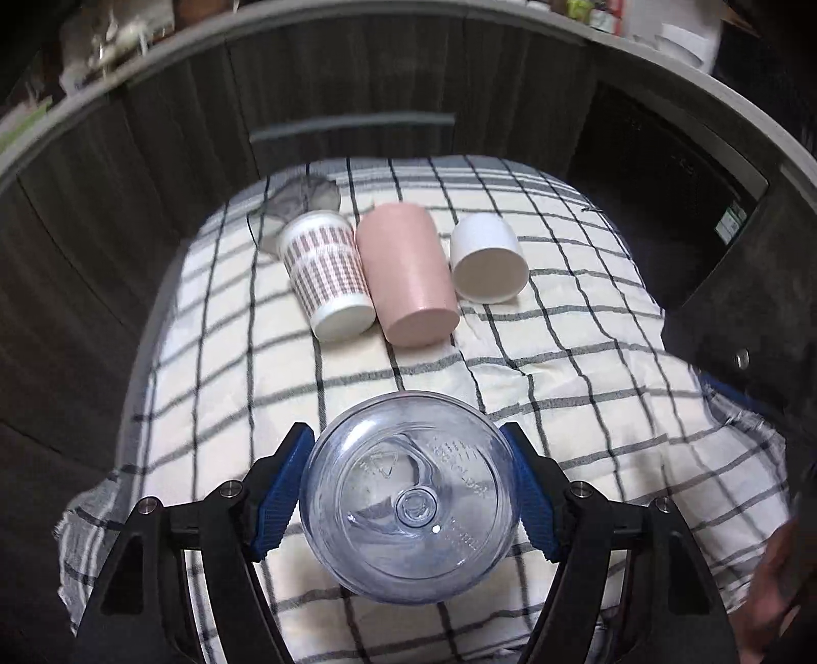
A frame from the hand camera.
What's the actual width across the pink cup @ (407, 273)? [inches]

Side to side, the width of the pink cup @ (407, 273) is about 2.5 inches.

